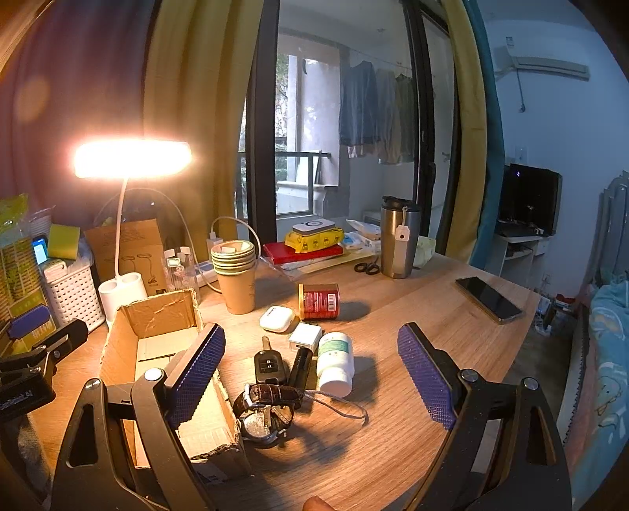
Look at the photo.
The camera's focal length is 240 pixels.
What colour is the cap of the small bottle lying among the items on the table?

White.

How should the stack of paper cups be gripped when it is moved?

The stack should be held gently around its sides so that the cups are neither crushed nor tipped over.

I need the actual distance from the spot at pixel [266, 110] to the wooden table at [413, 306], not the on-screen one.

0.626m

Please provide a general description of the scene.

A wooden table stands before a glass door and curtains, holding a lit lamp, an open cardboard box, paper cups, a tumbler and various small items. Clothes hang beyond the glass, while a bed and a dark screen are visible on the right. Black gripper jaws with ridged purple-blue pads extend into the foreground.

Quick one: the spot at pixel [238, 85] nearer the lens than the spot at pixel [266, 110]? Return a boolean.

true

The spot at pixel [378, 356] or the wooden table at [413, 306], farther from camera?

the wooden table at [413, 306]

